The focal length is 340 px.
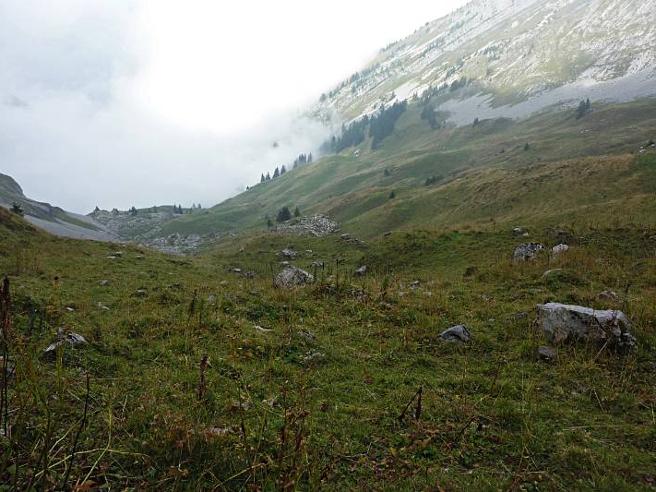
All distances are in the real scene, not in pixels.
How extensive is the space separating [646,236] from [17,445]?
77.8ft

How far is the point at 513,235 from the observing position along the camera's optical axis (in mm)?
23648

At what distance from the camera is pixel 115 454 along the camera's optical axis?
3.65 m

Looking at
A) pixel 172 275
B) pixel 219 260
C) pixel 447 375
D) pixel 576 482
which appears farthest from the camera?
pixel 219 260

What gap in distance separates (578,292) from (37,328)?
597 inches

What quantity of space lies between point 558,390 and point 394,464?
392 cm

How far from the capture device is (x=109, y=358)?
6.35 m

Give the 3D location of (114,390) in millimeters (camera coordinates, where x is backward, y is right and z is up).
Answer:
(-4940, -3241, -2202)

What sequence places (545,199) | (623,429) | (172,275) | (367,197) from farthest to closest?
(367,197)
(545,199)
(172,275)
(623,429)

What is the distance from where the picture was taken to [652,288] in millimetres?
11594

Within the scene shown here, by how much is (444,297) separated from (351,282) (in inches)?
182

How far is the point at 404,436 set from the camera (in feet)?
15.8

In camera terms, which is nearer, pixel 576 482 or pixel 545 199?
pixel 576 482

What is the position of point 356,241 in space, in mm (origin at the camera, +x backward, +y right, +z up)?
(-36478, 3007, 469)

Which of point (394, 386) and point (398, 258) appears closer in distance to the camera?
point (394, 386)

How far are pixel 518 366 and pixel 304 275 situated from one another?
10.9 metres

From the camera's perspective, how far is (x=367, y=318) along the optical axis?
33.5 ft

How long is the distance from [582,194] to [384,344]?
40.3 m

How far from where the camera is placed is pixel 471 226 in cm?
2997

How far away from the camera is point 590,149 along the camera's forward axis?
257 feet

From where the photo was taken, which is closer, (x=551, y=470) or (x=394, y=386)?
(x=551, y=470)

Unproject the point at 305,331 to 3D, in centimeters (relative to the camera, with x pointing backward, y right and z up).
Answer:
(-886, -60, -228)

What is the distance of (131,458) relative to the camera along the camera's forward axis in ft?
11.8
